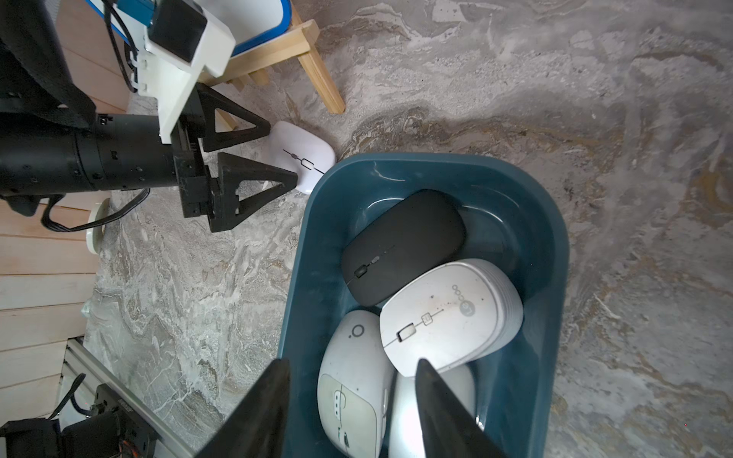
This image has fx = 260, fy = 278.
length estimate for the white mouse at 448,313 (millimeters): 100
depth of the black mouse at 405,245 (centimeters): 21.0
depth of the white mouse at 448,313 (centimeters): 17.3
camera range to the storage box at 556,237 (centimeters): 13.0
